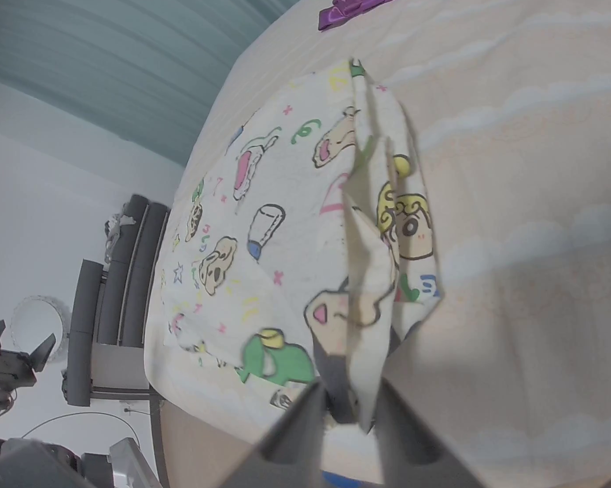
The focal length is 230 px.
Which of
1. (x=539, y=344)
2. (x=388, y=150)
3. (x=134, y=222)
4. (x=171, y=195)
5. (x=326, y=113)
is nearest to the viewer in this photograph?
(x=539, y=344)

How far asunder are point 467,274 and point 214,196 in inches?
7.64

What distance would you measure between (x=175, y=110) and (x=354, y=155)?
209.8 cm

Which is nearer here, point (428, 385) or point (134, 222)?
point (428, 385)

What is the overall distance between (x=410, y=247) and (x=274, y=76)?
42.1 centimetres

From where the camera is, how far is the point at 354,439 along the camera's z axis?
0.09 metres

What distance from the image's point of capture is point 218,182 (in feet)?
0.64

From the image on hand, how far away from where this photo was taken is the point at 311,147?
0.378 ft

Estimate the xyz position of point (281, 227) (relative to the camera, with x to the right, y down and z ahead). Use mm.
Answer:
(-12, -8, 110)

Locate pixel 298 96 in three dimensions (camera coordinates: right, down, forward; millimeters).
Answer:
(-8, -101, 144)

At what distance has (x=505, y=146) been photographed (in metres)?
0.08

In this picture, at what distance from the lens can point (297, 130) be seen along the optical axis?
0.429ft

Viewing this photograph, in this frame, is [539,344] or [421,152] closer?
[539,344]

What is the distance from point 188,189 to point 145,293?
1474mm

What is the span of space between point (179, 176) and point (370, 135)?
2.38 m

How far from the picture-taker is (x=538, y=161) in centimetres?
6.4

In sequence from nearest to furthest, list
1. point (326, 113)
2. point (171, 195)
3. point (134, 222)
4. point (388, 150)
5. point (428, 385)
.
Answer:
point (428, 385), point (388, 150), point (326, 113), point (134, 222), point (171, 195)

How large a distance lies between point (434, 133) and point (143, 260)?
202.8cm

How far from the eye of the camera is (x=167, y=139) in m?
1.81

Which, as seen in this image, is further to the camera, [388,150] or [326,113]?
[326,113]

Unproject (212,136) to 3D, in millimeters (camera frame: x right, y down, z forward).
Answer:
(-227, -258, 515)

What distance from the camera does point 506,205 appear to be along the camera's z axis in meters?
0.07

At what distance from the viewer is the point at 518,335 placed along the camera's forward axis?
0.06 metres
